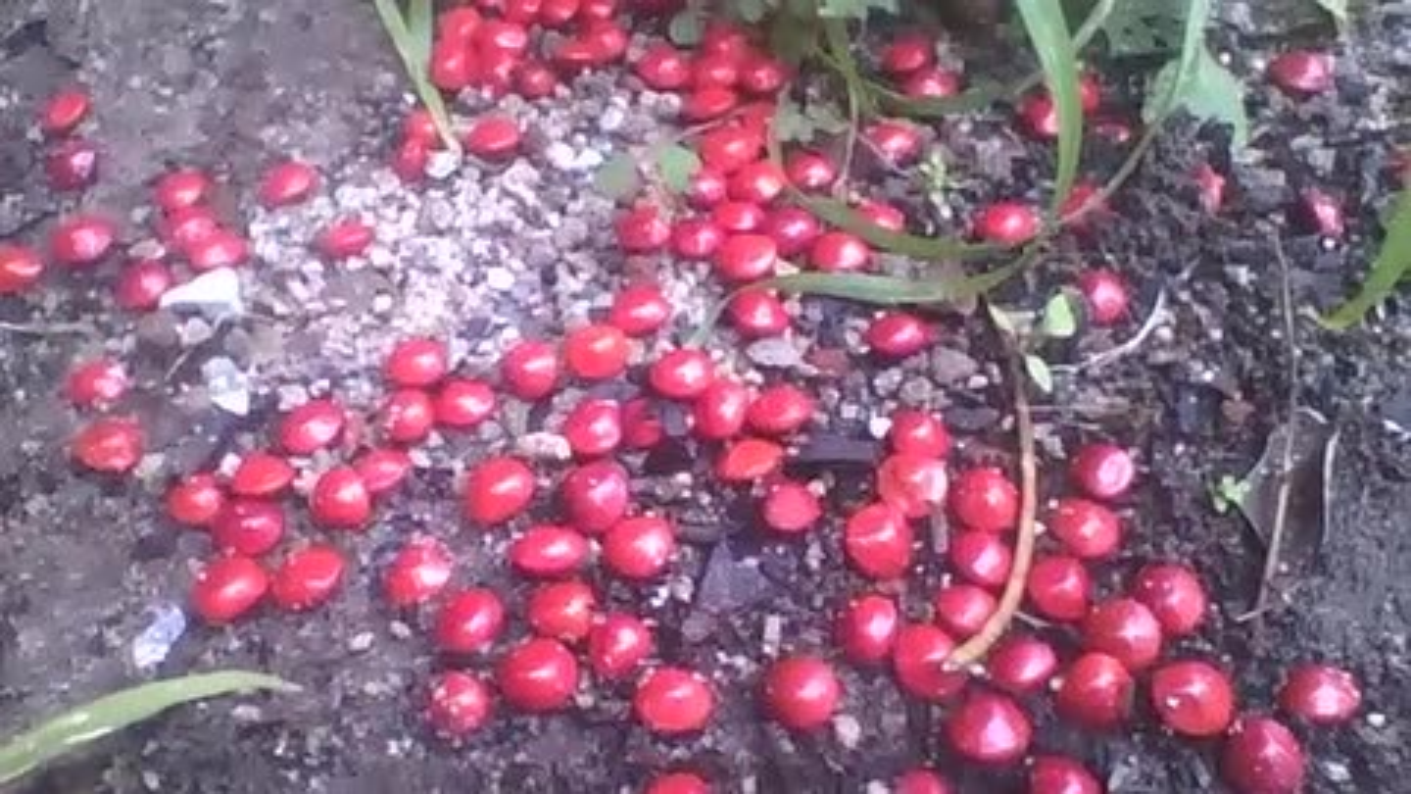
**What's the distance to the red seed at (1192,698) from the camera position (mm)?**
363 mm.

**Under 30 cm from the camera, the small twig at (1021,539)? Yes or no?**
No.

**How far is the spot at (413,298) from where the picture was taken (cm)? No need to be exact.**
41 cm.

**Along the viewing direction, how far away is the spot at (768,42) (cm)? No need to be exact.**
43 cm.

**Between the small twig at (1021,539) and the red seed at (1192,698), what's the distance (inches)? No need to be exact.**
1 in.

